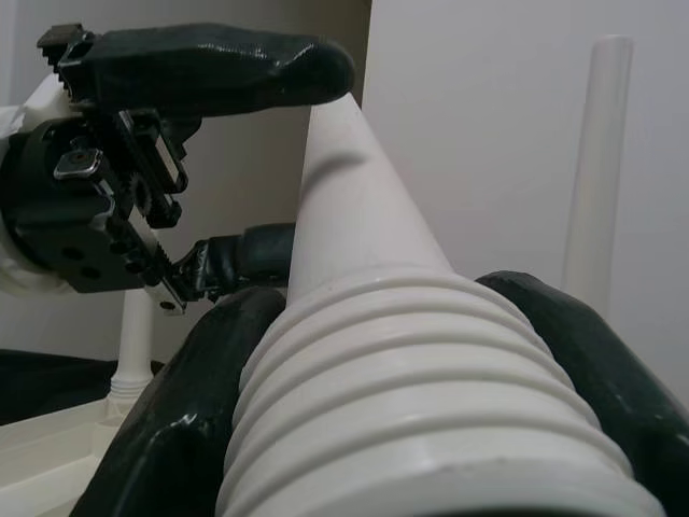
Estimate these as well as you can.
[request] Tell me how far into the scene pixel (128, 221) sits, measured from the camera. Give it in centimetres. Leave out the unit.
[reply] 13.0
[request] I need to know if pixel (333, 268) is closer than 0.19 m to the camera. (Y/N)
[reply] Y
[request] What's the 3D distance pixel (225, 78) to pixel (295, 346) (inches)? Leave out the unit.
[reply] 2.9
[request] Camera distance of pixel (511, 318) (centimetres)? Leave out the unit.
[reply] 6.3
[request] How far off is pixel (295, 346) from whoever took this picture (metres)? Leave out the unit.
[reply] 0.060
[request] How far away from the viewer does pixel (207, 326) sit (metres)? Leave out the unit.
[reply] 0.072
